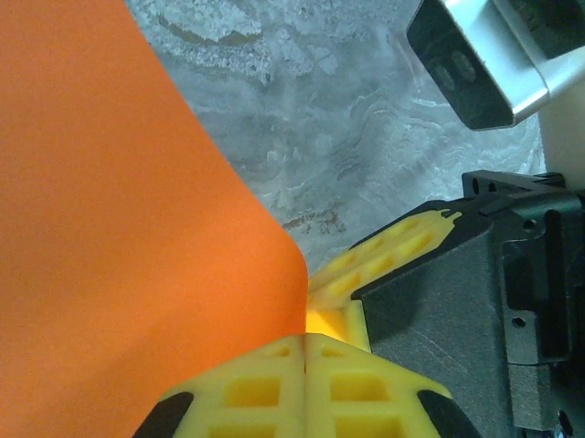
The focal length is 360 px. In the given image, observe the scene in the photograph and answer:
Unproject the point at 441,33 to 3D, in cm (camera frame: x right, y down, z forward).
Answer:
(4.0, -5.2, 10.0)

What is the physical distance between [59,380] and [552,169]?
156 mm

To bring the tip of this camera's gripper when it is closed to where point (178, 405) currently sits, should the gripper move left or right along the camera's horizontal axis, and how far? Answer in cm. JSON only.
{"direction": "left", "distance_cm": 2.1}

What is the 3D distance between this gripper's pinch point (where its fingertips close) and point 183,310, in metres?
0.041

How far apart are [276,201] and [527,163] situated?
25.8 centimetres

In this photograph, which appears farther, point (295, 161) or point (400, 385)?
point (295, 161)

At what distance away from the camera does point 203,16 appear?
4.88 inches

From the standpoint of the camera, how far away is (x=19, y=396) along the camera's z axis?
0.290 feet

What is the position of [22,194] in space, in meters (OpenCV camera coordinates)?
(-0.069, -0.006, 0.089)

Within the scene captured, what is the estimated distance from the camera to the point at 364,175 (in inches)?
6.76

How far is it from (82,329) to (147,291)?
0.061 ft

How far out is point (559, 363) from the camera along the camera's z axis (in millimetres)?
92

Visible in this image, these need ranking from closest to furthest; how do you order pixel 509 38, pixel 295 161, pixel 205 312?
pixel 509 38 < pixel 205 312 < pixel 295 161

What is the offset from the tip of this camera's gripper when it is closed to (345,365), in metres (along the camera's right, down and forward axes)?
(0.008, -0.006, -0.021)

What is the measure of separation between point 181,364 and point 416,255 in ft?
0.256

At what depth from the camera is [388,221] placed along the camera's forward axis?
181 mm

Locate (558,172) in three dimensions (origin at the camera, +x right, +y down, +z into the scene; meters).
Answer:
(0.080, -0.014, 0.109)

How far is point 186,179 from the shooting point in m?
0.112

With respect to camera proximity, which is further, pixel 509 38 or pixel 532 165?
pixel 532 165

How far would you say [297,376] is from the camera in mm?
68

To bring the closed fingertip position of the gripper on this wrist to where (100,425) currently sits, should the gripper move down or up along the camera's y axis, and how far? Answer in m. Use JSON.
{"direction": "down", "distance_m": 0.022}

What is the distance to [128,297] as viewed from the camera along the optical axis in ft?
0.332

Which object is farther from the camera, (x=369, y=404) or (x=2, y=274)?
(x=2, y=274)

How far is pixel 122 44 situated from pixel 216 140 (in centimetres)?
3.9

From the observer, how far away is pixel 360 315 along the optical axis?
0.091 m

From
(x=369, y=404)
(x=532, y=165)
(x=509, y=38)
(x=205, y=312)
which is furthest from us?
(x=532, y=165)
